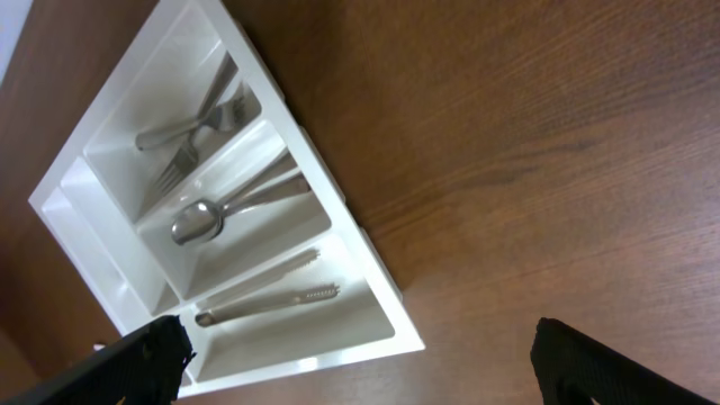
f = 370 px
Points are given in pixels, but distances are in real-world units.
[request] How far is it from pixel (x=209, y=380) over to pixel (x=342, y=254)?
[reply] I get 255 millimetres.
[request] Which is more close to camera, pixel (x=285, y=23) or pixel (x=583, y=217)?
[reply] Pixel (x=583, y=217) is nearer the lens.
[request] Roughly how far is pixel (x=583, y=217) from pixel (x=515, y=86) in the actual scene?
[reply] roughly 102 millimetres
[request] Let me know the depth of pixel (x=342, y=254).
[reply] I'd say 346 millimetres.
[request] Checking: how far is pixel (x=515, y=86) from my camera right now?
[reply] Roughly 241 millimetres.
